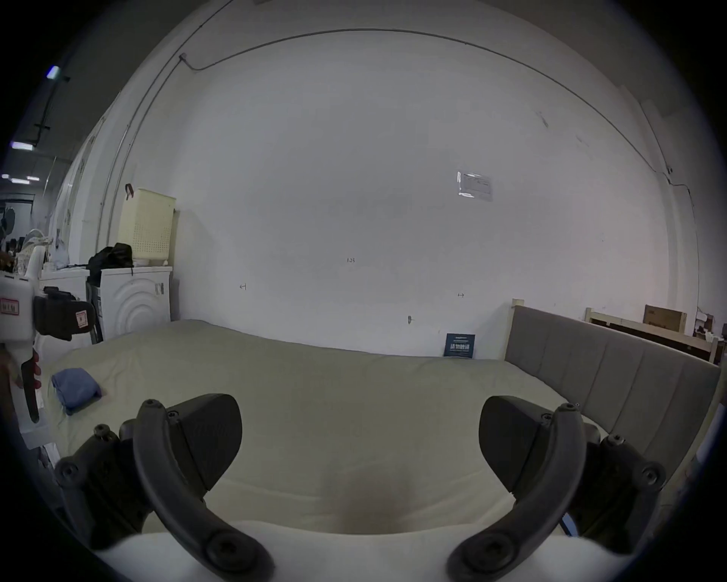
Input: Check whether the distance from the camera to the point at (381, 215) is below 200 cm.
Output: yep
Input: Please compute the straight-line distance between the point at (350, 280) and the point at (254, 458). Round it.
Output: The point at (254, 458) lies at a distance from the point at (350, 280) of about 89 cm.
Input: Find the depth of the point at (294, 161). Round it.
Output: Along the camera's viewing axis, the point at (294, 161) is 106 cm out.
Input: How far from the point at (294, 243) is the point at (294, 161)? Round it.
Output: The distance of the point at (294, 161) from the point at (294, 243) is about 49 cm.
